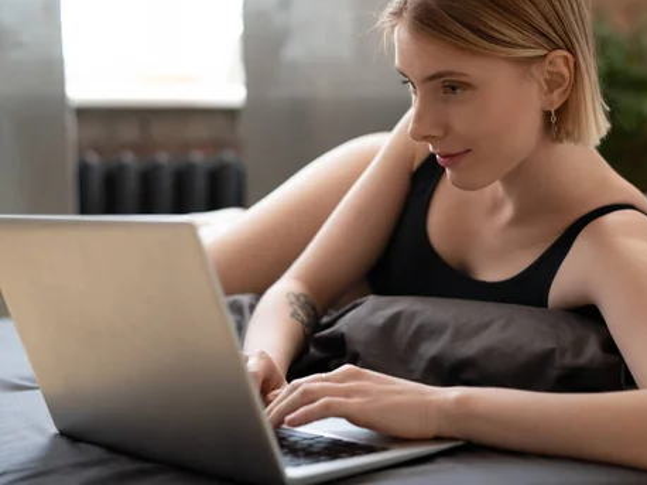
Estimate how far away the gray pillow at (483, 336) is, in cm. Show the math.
Opposite edges: (291, 364), (633, 383)
Real size ≈ 31.6 cm
Size in the image = sqrt((633 - 291)^2 + (383 - 364)^2) = 343 px
Focal length ≈ 1690 px
Depth = focal length * real size / size in the image = 1690 * 31.6 / 343 = 155.7 cm
